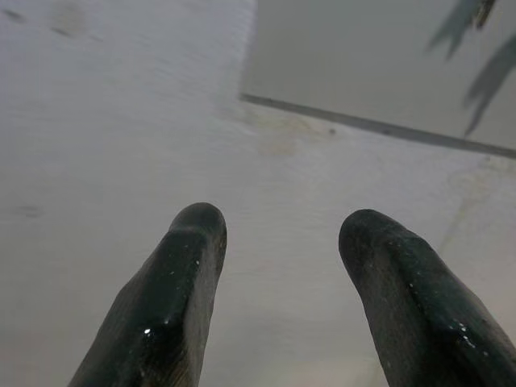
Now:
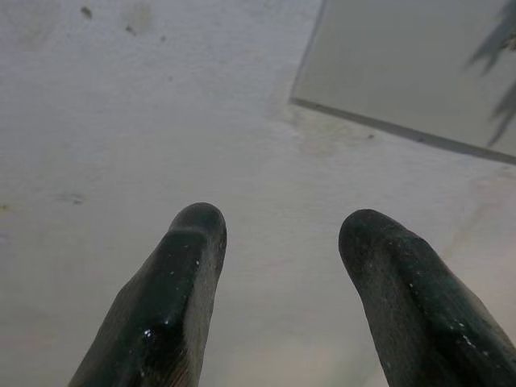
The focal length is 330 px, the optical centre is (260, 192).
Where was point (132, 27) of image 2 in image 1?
[64, 29]
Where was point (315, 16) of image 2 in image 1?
[255, 6]
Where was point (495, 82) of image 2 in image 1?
[463, 65]
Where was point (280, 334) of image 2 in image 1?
[263, 346]
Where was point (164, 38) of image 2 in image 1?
[98, 39]
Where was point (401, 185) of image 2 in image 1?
[373, 183]
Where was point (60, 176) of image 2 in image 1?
[12, 188]
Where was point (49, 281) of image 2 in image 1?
[16, 297]
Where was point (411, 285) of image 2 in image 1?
on the gripper
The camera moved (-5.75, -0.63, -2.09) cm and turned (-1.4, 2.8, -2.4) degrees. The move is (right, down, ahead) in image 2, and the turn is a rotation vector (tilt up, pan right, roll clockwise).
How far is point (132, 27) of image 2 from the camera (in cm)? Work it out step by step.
In image 1: (64, 29)
Lens distortion: small
With the camera's turn undone = (64, 29) rotated by (1.4, -2.8, 2.4) degrees = (46, 5)
Parallax in x = 46 - 132 = -86 px
Pixels from centre = 46 - 260 = -214 px
Depth = (focal length · move right - pixels from centre · move ahead) / parallax = (330 · (-5.75) - (-214) · (-2.09)) / (-86) = (-1897.5 - 447.26) / (-86) = -2344.76 / (-86) = 27.3 cm
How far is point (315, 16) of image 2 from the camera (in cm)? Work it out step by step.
In image 1: (255, 6)
Lens distortion: small
With the camera's turn undone = (255, 6) rotated by (1.4, -2.8, 2.4) degrees = (247, -5)
Parallax in x = 247 - 315 = -68 px
Pixels from centre = 247 - 260 = -13 px
Depth = (focal length · move right - pixels from centre · move ahead) / parallax = (330 · (-5.75) - (-13) · (-2.09)) / (-68) = (-1897.5 - 27.17) / (-68) = -1924.67 / (-68) = 28.3 cm
